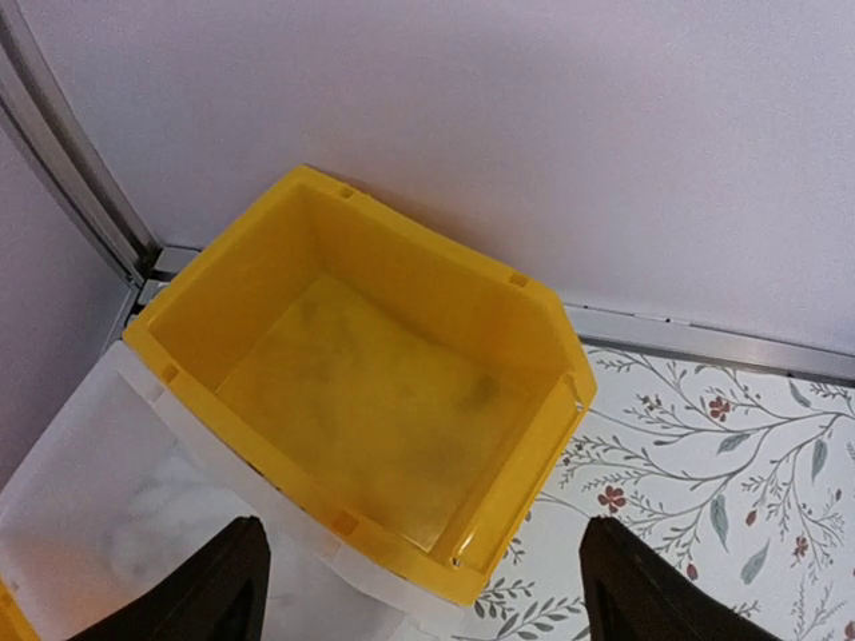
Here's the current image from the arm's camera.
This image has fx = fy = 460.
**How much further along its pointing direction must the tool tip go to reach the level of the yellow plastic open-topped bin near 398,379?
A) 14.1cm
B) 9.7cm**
A

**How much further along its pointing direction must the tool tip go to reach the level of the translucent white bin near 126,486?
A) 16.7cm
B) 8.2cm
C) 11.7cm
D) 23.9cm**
B

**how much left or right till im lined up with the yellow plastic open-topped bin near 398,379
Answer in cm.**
1.4cm to the left

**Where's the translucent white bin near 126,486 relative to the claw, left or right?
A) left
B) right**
A

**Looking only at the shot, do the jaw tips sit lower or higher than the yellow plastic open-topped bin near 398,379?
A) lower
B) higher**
A

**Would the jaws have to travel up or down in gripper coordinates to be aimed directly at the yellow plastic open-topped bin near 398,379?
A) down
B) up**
A

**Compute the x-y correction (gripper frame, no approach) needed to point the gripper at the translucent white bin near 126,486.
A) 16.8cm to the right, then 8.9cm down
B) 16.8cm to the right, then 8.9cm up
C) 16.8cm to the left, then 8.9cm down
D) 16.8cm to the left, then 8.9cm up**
C

